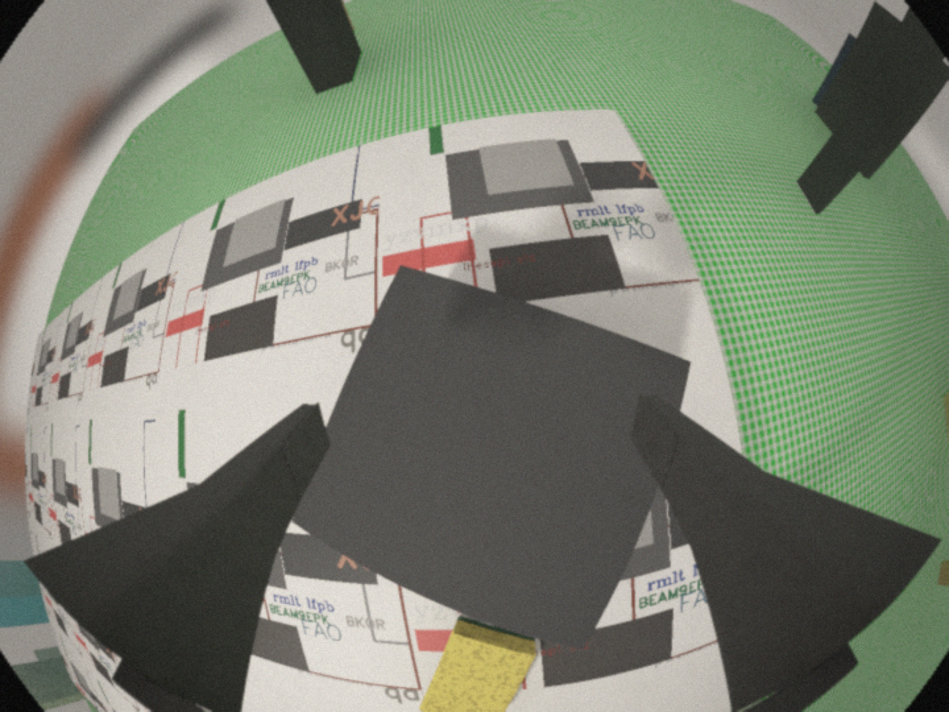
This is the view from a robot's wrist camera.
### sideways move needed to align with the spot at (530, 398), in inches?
right 1.0in

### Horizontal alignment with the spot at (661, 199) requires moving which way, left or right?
right

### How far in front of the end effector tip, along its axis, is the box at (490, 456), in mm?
37mm

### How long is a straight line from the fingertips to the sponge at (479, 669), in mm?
189mm

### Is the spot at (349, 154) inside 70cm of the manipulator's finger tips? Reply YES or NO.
YES

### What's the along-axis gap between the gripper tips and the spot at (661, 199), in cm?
20.6cm

